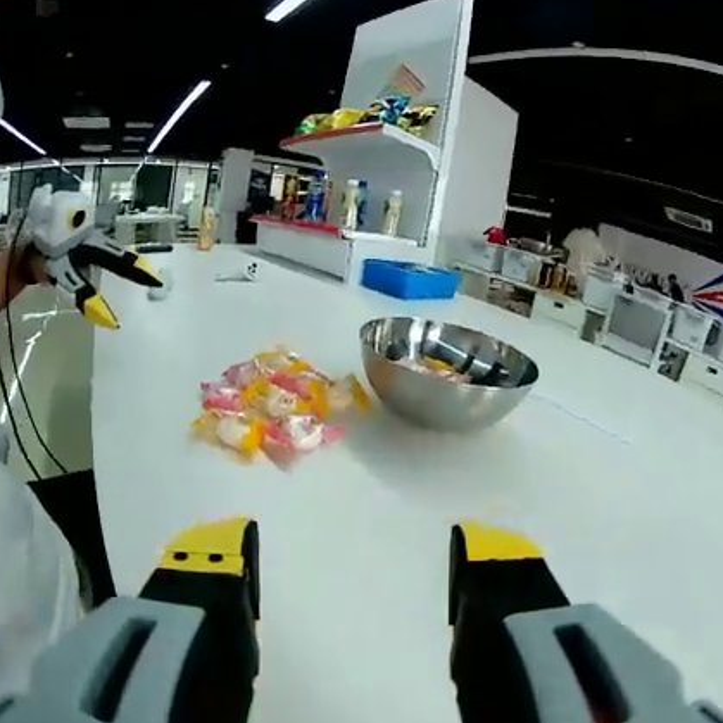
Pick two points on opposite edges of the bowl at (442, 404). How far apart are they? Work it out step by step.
True size ≈ 15.6 cm
Edges: (364, 361), (525, 393)
Size in pixels = sqrt((525 - 364)^2 + (393 - 361)^2) = 164 px
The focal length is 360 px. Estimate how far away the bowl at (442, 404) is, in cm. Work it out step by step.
Distance = focal length * true size / size in pixels = 360 * 15.6 / 164 = 34.2 cm
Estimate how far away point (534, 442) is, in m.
0.39
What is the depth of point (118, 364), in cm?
39.9
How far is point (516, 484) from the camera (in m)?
0.31
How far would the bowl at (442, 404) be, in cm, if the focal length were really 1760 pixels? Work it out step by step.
Distance = focal length * true size / size in pixels = 1760 * 15.6 / 164 = 167.4 cm
